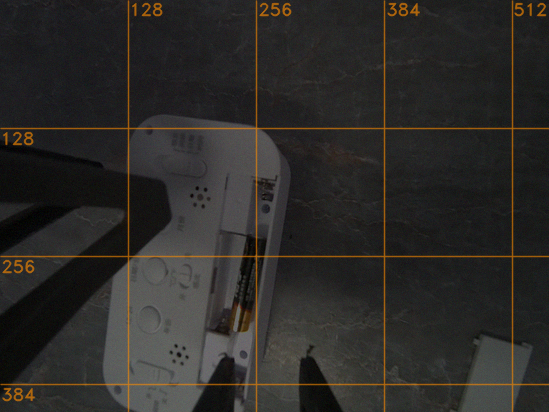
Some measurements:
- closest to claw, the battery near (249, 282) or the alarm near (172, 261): The battery.
